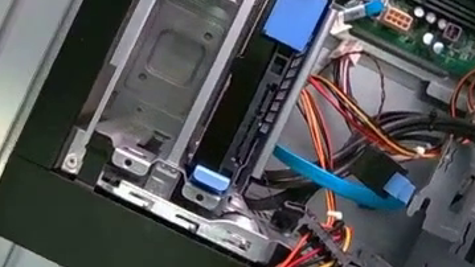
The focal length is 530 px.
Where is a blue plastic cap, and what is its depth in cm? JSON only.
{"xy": [209, 180], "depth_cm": 23.5}
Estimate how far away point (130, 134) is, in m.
0.303
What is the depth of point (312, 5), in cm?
23.8
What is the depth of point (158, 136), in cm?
36.7
